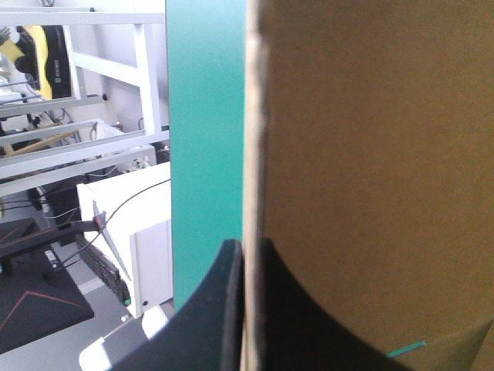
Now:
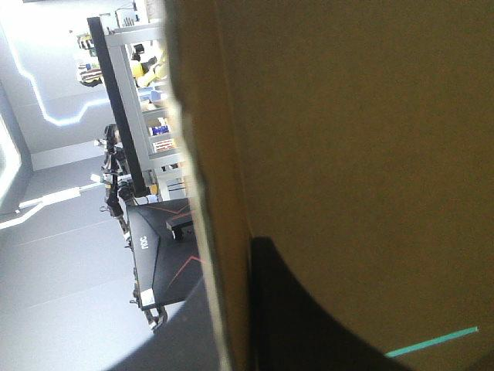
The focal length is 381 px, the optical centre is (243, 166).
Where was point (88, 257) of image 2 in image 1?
out of view
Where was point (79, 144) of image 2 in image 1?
out of view
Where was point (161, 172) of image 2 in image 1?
out of view
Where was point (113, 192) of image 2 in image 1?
out of view
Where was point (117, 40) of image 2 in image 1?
out of view
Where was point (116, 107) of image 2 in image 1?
out of view
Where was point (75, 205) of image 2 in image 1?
out of view
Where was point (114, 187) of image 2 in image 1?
out of view
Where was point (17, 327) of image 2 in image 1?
out of view
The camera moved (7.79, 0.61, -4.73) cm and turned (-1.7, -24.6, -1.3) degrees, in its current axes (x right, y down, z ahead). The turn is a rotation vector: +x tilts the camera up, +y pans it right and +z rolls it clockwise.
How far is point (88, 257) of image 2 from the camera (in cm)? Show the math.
Match in image 1: out of view, so can't triangulate
Estimated depth ≈ 331.0 cm
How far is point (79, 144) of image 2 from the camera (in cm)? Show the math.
Match in image 1: out of view, so can't triangulate
Estimated depth ≈ 461.8 cm
